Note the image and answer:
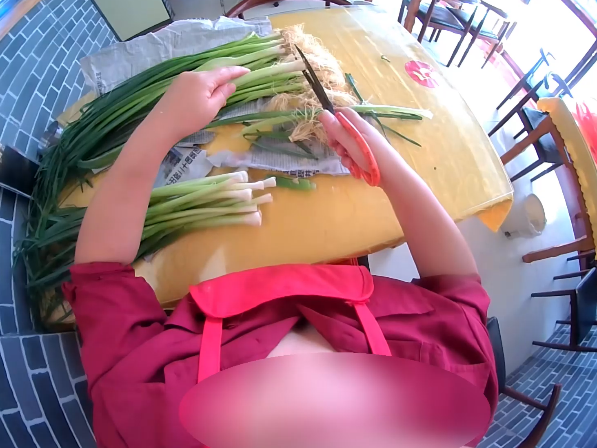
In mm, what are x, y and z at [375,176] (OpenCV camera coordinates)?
(89, -55, 273)

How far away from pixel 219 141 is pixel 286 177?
0.484 ft

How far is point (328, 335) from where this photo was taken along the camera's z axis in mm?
219

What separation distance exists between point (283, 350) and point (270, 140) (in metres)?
0.34

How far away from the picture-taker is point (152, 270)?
37.9 cm

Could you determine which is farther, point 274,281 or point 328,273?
point 328,273

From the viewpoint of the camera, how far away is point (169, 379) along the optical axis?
0.493ft

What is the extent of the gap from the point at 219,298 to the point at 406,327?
0.673 feet

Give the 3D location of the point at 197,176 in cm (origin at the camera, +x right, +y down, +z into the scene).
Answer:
(-17.5, -8.5, 40.8)

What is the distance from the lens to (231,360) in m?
0.19

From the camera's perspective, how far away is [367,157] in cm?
26.6

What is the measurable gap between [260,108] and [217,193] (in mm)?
202

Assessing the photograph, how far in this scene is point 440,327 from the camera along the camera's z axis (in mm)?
228

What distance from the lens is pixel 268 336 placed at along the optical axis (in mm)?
213

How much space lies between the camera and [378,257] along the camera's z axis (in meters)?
0.97

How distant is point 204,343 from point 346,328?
0.13 metres

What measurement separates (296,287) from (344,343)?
0.08 metres

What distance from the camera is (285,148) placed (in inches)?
16.42

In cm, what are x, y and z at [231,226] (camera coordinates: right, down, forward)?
(-10.4, 0.4, 38.2)
